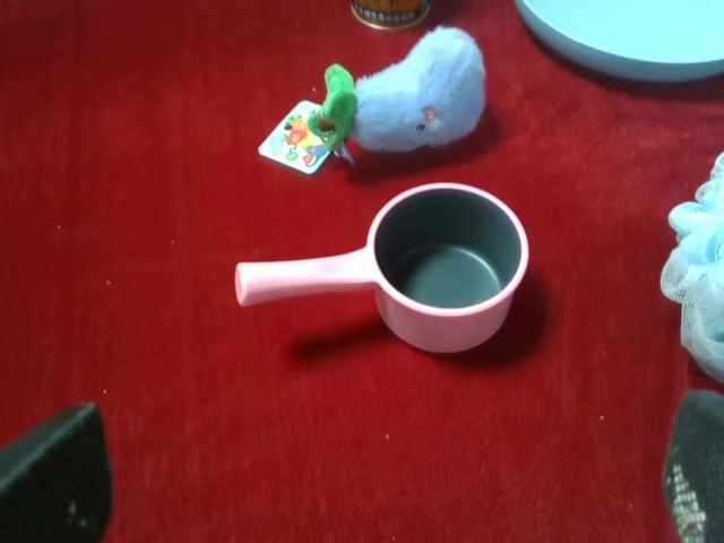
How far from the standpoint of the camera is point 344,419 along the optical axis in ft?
1.248

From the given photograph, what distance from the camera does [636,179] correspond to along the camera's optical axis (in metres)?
0.465

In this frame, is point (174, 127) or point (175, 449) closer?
point (175, 449)

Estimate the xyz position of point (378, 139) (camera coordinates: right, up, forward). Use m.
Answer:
(0.012, 0.084, 0.448)

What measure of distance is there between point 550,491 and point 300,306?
0.175m

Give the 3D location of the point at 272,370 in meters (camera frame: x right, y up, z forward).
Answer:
(-0.051, -0.059, 0.398)

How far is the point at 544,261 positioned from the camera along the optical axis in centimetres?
43.2

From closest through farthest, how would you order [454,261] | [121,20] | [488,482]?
[488,482] → [454,261] → [121,20]

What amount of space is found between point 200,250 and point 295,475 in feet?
0.527

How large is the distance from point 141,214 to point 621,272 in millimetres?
311

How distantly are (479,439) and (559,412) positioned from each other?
0.048m

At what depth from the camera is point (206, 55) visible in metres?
0.546

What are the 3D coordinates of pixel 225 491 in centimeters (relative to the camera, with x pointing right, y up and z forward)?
(-7.0, -11.6, 36.1)

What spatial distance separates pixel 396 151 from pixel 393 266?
0.088 metres

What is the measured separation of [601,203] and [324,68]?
0.232m

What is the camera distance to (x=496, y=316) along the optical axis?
37.2 centimetres

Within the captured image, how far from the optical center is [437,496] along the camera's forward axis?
0.357 m

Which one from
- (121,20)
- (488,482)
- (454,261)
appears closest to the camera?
(488,482)

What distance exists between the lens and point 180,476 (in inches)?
14.42

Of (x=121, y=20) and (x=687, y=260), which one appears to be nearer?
(x=687, y=260)

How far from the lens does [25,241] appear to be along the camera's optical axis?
1.487 ft

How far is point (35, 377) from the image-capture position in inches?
15.75
